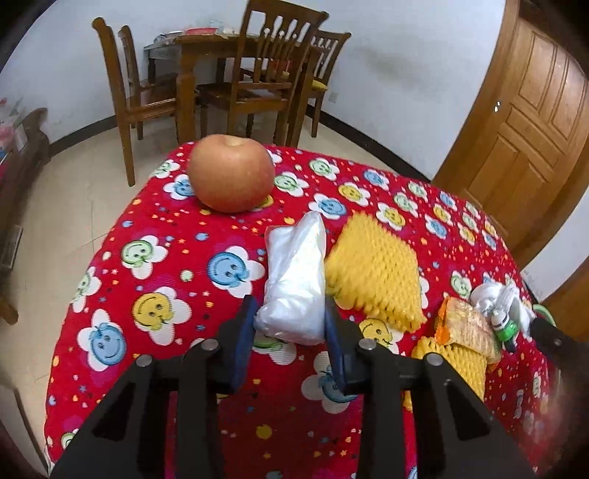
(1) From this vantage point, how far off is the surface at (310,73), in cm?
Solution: 101.6 centimetres
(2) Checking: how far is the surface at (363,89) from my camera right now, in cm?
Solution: 145.6 centimetres
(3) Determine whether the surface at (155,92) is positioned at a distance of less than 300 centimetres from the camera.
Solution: yes
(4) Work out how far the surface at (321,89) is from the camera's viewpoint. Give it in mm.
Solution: 1260 millimetres
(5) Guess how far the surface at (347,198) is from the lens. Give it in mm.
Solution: 236 millimetres
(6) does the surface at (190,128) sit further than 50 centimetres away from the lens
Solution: yes
